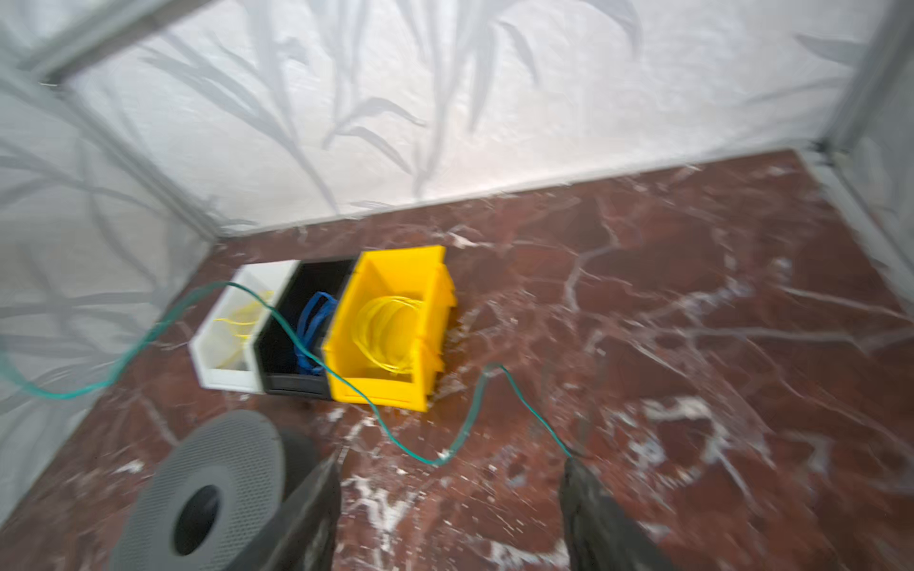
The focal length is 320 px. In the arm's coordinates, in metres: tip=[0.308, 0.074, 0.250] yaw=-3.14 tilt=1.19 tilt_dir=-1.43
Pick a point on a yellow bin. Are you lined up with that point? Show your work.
Yellow bin: at (407, 272)
Going straight down, the gripper lands at: (538, 538)
Offset right in the image ≈ -0.119 m
Offset up in the image ≈ 0.278 m
Image right, in the arm's axes = (cos(yaw), sin(yaw)) = (cos(-3.14), sin(-3.14)) = (-1.000, -0.002)
Image up, in the arm's axes = (-sin(yaw), cos(yaw)) = (0.002, -1.000)
Move = offset right * image right + offset up * image up = -0.119 * (-1.000, -0.002) + 0.278 * (0.002, -1.000) = (0.120, -0.278) m
Goal = tip + move = (0.308, 0.074) + (0.120, -0.278) = (0.428, -0.204) m
Distance to move = sqrt(0.120^2 + (-0.278)^2) = 0.303 m
Lined up (within 0.02 m)? 0.303 >= 0.02, so no
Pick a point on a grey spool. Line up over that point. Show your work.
Grey spool: at (211, 498)
Going straight down, the gripper lands at: (538, 538)
Offset right in the image ≈ -0.334 m
Offset up in the image ≈ 0.040 m
Image right, in the arm's axes = (cos(yaw), sin(yaw)) = (cos(-3.14), sin(-3.14)) = (-1.000, -0.002)
Image up, in the arm's axes = (-sin(yaw), cos(yaw)) = (0.002, -1.000)
Move = offset right * image right + offset up * image up = -0.334 * (-1.000, -0.002) + 0.040 * (0.002, -1.000) = (0.334, -0.039) m
Goal = tip + move = (0.308, 0.074) + (0.334, -0.039) = (0.642, 0.035) m
Distance to move = sqrt(0.334^2 + (-0.039)^2) = 0.336 m
Lined up to begin with (within 0.02 m)? 0.336 >= 0.02, so no
